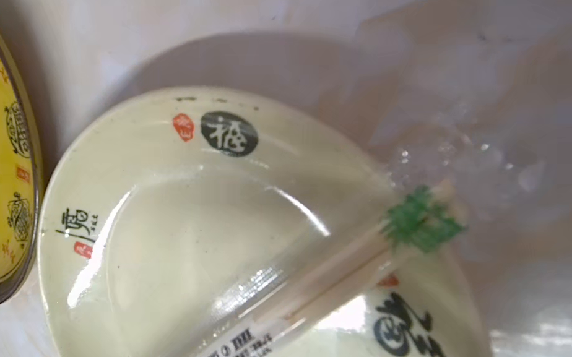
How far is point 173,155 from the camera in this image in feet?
0.420

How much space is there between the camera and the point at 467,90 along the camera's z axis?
11.1 centimetres

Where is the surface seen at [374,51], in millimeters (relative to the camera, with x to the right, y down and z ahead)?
(19, -29, 114)

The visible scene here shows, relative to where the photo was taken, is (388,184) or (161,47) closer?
(388,184)

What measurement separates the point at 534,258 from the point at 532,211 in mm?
10

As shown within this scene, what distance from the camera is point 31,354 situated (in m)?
0.190

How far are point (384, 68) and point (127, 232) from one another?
97 millimetres

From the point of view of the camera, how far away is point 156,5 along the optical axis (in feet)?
0.422

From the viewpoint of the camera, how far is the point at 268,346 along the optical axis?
0.379 ft

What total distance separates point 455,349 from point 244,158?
0.219ft

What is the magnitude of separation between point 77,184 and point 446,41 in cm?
11.5

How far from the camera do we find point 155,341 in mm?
151

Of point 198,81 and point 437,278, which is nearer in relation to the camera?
point 437,278

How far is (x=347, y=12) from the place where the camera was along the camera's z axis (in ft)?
0.375

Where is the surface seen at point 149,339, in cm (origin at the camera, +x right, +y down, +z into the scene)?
(-5.3, 5.9, 15.2)

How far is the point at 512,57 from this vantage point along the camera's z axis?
10.8cm

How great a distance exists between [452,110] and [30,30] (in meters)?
0.145

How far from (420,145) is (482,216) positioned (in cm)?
2.1

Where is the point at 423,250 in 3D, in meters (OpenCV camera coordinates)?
(0.027, 0.015, 0.100)

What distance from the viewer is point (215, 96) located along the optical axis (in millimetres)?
112

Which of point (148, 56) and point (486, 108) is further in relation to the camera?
point (148, 56)
